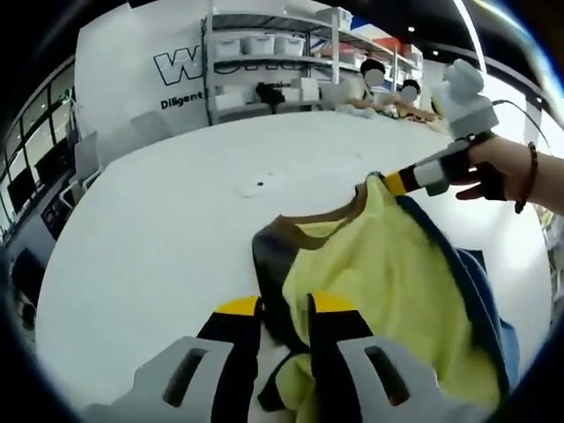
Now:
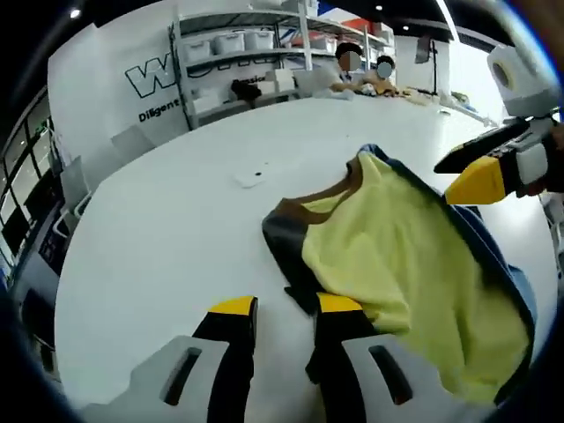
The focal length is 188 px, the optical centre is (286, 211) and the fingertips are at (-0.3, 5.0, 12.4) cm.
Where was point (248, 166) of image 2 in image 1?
[253, 174]
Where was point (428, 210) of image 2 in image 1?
[428, 251]
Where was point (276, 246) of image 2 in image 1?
[259, 267]
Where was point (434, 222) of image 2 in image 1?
[431, 265]
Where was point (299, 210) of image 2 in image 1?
[293, 230]
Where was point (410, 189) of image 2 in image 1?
[412, 226]
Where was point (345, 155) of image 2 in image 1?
[355, 177]
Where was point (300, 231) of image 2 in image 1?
[288, 256]
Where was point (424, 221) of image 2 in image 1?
[420, 263]
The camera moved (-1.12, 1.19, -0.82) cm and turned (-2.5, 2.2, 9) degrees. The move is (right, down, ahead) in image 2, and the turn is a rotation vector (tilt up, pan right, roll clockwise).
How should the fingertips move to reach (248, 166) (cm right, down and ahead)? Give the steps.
In image 1: (253, 174)
Lens distortion: small
Without the rotation = (253, 174) rotated by (2.5, -2.2, -9) degrees = (239, 171)
Shift in x = 239 - 248 = -9 px, too small to triangulate
Depth by eye: about 30.6 cm
Right of the camera: about -6.3 cm
Down from the camera: about -7.7 cm
Offset = (right, down, depth) - fingertips = (-6.3, -7.7, 30.6) - (-0.3, 5.0, 12.4) = (-6.0, -12.7, 18.2) cm
If I closed now, would that point be between the fingertips? no
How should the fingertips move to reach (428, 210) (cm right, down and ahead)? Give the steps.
In image 1: (428, 251)
Lens distortion: too large to triangulate
Depth by eye: about 15.1 cm
Right of the camera: about 14.6 cm
Down from the camera: about -0.1 cm
Offset = (right, down, depth) - fingertips = (14.6, -0.1, 15.1) - (-0.3, 5.0, 12.4) = (14.9, -5.1, 2.7) cm
If I closed now, would that point be between the fingertips? no
